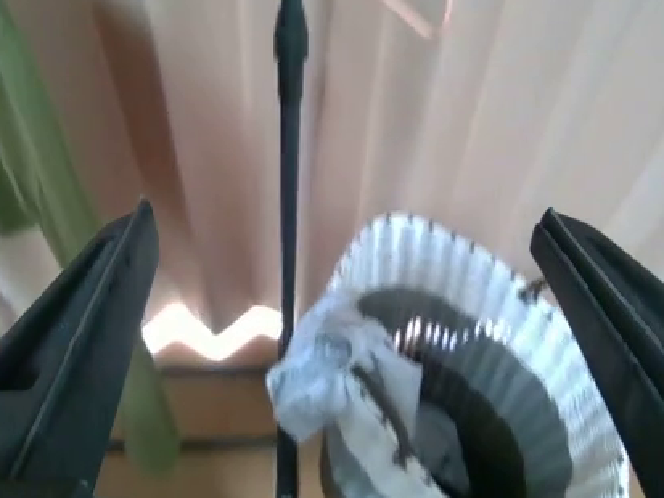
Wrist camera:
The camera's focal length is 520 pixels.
[request] what's the real distance pixel column 243, row 285 to pixel column 241, row 310
(in centimetres) Number only.
[reply] 9.2
[request] Give the depth of pixel column 523, row 347 relative to the camera. (in centimetres) Number only.
[reply] 76.1
[request] What is the depth separation between pixel column 179, row 48 and pixel column 314, row 277, the farther of the two, in centimetres? Number only.
[reply] 35.3
[request] distance camera pixel column 243, row 285
(in centimetres) Number only.
[reply] 106.7
[request] In terms of distance to the camera, which is greater: pixel column 161, row 314 or pixel column 373, row 37?
[reply] pixel column 161, row 314
[request] Could you tell me how far apart pixel column 523, row 347 and pixel column 373, row 37 really are, in centimetres? Number only.
[reply] 47.8
